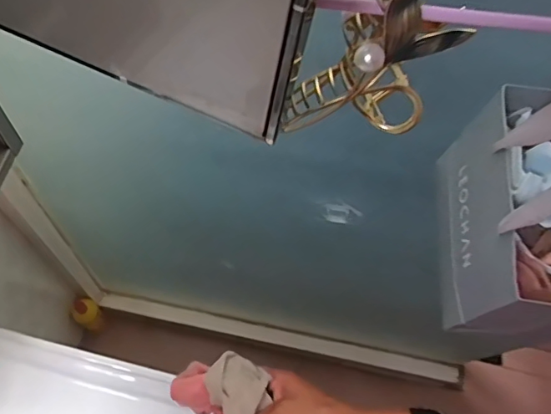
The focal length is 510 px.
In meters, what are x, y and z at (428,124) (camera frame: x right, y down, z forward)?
(0.122, -0.069, 0.440)

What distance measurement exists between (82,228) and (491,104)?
692 mm

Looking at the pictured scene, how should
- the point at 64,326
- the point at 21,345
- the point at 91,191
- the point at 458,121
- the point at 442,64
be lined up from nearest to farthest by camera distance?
the point at 442,64 < the point at 458,121 < the point at 21,345 < the point at 91,191 < the point at 64,326

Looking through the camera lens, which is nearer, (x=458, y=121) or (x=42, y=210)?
(x=458, y=121)

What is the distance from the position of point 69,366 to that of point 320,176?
38.6cm

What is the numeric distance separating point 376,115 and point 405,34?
66 mm

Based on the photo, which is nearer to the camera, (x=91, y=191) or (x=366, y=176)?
(x=366, y=176)

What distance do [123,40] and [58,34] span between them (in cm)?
7.0

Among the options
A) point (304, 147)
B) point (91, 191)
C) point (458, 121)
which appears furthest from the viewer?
point (91, 191)

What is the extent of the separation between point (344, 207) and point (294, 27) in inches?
17.49

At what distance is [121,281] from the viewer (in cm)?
117.7

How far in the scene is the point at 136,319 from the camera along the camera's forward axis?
130.6 centimetres

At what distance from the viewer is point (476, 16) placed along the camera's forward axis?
0.758ft

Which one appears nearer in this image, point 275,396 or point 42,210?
point 275,396

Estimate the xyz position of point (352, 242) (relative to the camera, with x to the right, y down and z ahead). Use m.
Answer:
(0.099, 0.045, 0.714)

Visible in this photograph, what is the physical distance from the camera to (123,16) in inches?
18.35

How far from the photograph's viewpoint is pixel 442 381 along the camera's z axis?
4.163 feet

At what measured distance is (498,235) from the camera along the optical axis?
0.357m

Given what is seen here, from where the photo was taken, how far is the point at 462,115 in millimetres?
425

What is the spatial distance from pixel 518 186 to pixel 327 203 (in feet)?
0.854

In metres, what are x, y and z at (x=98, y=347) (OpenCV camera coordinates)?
(-0.458, 0.361, 1.268)

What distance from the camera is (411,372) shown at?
1270mm

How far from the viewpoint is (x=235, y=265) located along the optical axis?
88.7 cm
